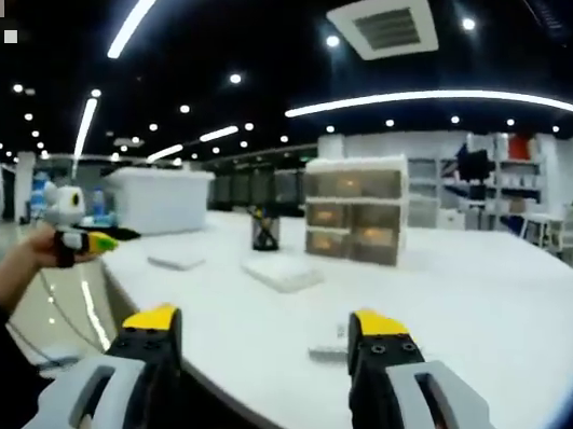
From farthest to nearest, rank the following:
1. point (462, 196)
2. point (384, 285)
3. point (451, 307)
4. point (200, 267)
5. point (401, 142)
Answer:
point (401, 142) > point (462, 196) > point (200, 267) > point (384, 285) > point (451, 307)

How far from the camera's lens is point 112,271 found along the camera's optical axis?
0.35 m

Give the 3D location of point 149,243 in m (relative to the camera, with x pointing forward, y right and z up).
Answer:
(0.634, -0.435, -0.096)

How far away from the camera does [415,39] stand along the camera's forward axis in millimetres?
1481

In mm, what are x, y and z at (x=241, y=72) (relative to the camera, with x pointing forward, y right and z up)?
(3014, -669, 2205)

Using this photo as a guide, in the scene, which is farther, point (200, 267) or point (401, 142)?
point (401, 142)

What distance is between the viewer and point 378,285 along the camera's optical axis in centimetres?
36.5

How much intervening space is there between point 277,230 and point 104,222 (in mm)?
869

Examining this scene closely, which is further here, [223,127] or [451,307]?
[223,127]

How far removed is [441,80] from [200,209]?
3.83 m

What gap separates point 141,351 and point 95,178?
7.50m

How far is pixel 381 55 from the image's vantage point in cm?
191.7

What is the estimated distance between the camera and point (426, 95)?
107.40 inches

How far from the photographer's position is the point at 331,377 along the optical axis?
0.16 meters

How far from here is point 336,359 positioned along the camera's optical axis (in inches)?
6.93

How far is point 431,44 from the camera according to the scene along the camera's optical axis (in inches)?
58.44

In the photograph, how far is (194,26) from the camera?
181.9cm

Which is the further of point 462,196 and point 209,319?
point 462,196

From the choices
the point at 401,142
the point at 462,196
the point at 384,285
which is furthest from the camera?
the point at 401,142

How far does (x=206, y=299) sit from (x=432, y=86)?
4.17 metres

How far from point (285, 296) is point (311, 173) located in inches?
12.11

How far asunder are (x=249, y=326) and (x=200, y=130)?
5908mm

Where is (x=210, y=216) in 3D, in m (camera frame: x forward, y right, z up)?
(1.592, -0.544, -0.014)
